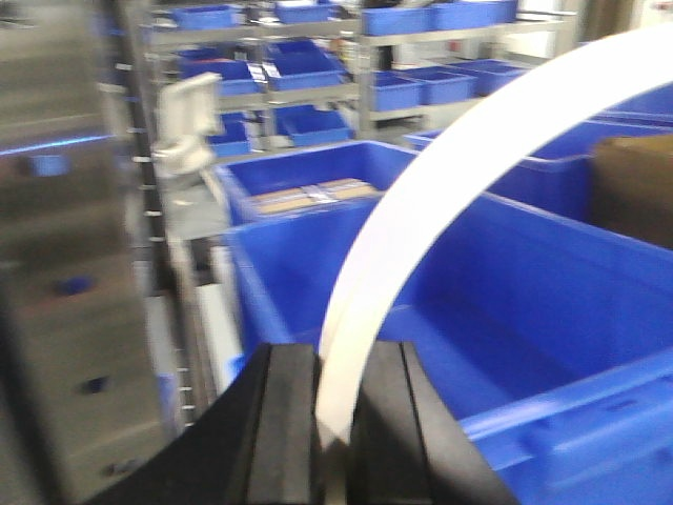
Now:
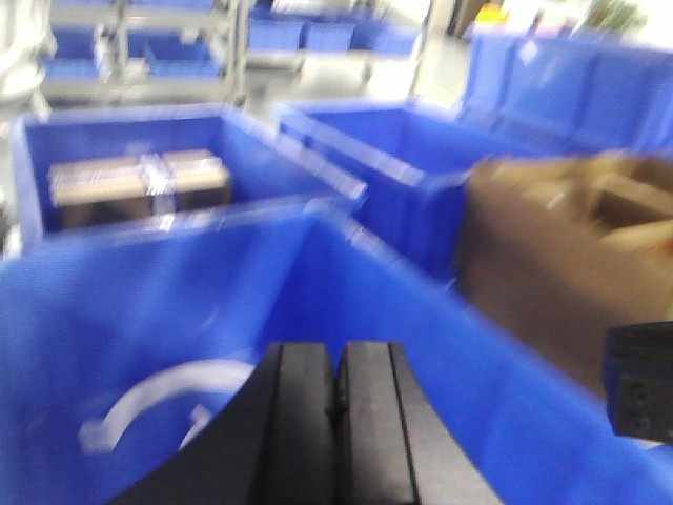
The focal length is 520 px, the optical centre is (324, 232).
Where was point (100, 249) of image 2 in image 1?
[299, 217]
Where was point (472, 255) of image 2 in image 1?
[605, 222]
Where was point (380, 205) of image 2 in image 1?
[511, 192]
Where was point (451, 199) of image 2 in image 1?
[577, 174]
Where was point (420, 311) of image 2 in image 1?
[548, 234]
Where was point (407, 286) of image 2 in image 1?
[535, 217]
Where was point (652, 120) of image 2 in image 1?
out of view
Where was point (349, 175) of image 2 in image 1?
hidden
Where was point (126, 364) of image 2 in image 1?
[319, 308]
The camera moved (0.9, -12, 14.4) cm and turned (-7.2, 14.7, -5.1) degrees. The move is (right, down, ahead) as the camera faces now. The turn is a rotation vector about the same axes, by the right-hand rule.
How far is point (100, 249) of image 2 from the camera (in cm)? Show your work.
Match in image 1: (299, 217)
Lens distortion: small
Corrected for the turn = (299, 217) rotated by (7.2, -14.7, 5.1) degrees = (164, 140)
Shift in y = 140 - 249 = -109 px
Pixels from centre = 140 - 232 = -92 px
Depth = (focal length * move down - pixels from centre * move ahead) / shift = (520 * (-12) - (-92) * 14.4) / (-109) = (-6240 - (-1324.8)) / (-109) = -4915.2 / (-109) = 45.1 cm
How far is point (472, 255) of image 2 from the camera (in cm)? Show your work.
Match in image 1: (605, 222)
Lens distortion: small
Corrected for the turn = (605, 222) rotated by (7.2, -14.7, 5.1) degrees = (455, 177)
Shift in y = 177 - 255 = -78 px
Pixels from centre = 177 - 232 = -55 px
Depth = (focal length * move down - pixels from centre * move ahead) / shift = (520 * (-12) - (-55) * 14.4) / (-78) = (-6240 - (-792)) / (-78) = -5448 / (-78) = 69.8 cm
